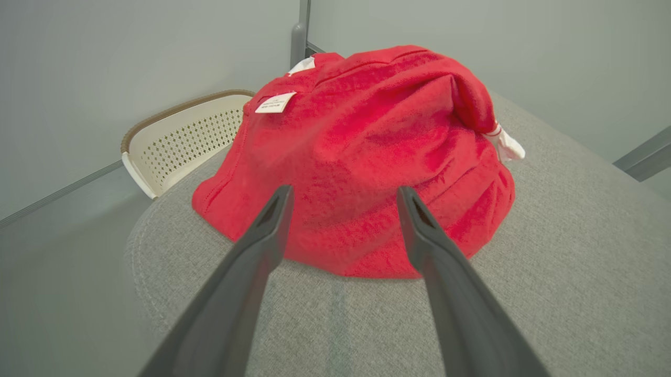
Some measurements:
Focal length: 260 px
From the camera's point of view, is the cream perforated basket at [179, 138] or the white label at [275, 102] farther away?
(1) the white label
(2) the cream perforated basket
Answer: 2
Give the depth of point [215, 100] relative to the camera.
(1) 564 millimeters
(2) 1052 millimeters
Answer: 1
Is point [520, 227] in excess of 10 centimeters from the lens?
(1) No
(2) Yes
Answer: 2
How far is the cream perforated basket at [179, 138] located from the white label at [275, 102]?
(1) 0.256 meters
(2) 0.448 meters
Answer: 2
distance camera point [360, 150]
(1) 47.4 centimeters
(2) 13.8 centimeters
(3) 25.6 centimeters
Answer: 2
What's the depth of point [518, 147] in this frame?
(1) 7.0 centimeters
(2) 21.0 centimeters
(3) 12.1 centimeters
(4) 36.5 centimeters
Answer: 2
